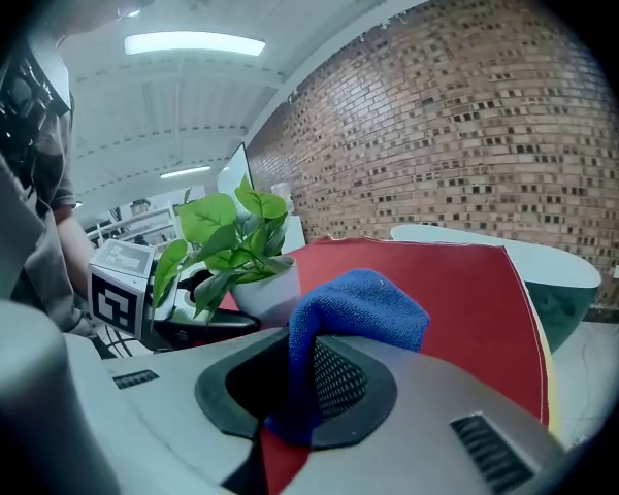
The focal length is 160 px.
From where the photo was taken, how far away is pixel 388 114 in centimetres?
108.9

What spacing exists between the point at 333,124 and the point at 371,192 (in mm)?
919

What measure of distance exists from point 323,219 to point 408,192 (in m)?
1.130

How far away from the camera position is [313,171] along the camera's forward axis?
199.4 centimetres

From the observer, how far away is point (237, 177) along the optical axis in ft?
5.965

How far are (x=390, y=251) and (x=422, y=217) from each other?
3.628ft

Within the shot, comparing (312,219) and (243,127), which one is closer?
(312,219)

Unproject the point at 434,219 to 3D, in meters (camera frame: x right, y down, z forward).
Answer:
(1.060, -0.240, 1.123)

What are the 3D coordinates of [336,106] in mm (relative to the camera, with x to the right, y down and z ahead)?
(328, -1579, 1401)

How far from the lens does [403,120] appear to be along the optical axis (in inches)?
40.12

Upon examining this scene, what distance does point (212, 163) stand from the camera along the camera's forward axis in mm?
4216

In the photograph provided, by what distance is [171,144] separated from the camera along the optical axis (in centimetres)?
249.1

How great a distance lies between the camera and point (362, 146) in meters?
1.393

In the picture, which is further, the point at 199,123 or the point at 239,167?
the point at 199,123

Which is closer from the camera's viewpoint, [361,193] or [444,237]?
[444,237]

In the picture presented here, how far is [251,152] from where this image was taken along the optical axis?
10.145 feet

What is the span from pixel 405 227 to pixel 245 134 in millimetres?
4054

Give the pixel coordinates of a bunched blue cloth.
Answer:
[358,306]

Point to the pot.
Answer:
(266, 290)
